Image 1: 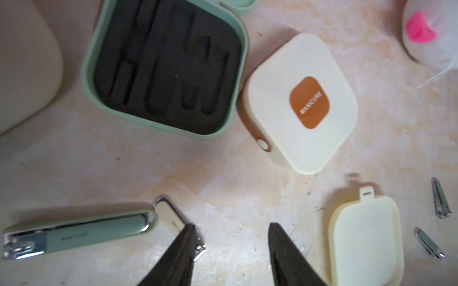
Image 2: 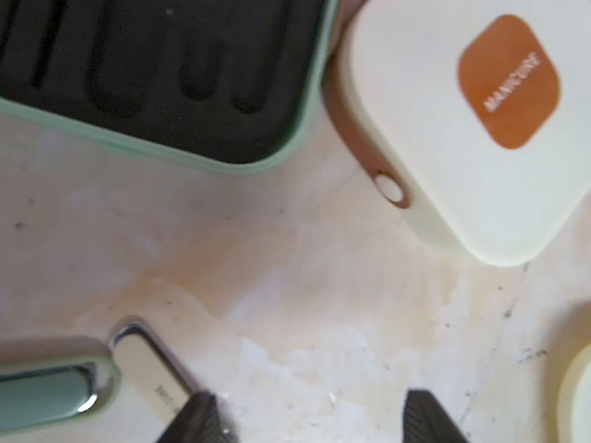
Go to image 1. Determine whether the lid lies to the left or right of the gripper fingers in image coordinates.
right

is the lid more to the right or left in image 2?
right

